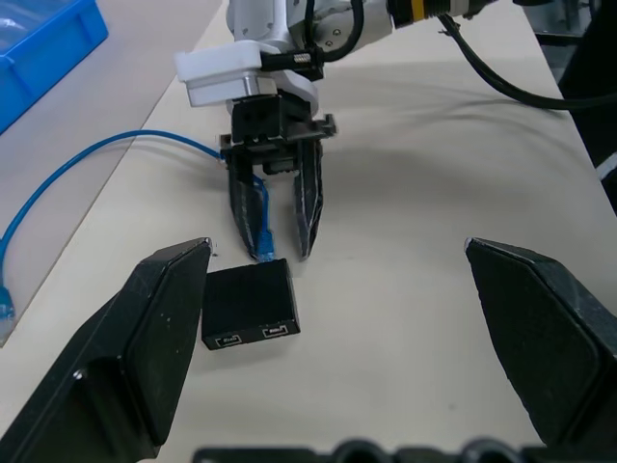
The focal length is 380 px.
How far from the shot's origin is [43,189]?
32.9cm

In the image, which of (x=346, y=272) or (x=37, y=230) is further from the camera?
(x=37, y=230)

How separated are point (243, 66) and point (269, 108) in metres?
0.046

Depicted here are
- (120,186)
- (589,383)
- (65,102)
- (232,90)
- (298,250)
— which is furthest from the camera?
(65,102)

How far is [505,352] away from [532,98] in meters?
0.305

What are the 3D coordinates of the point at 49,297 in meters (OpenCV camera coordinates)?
(-0.179, 0.045, 0.259)

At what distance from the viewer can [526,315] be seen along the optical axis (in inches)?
3.00

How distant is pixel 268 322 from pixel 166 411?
13.5 centimetres

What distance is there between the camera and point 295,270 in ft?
0.810

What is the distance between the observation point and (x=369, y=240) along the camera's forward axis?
25.3 centimetres

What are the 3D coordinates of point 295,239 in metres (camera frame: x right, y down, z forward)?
(-0.009, 0.005, 0.263)

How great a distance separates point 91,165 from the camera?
0.342 metres

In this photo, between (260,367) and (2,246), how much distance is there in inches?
9.27

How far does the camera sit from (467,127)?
31.4cm

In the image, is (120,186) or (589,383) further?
(120,186)

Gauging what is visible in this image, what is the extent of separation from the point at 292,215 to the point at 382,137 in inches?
4.17

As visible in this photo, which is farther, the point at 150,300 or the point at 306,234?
the point at 306,234

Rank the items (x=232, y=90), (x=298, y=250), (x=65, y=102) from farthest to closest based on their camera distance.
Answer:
(x=65, y=102)
(x=298, y=250)
(x=232, y=90)

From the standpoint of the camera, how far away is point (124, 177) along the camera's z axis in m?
0.327

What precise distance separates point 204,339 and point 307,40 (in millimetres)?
199

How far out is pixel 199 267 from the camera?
91mm

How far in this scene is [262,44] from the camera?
0.209 m

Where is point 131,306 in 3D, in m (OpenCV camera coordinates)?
(-0.031, 0.013, 0.065)
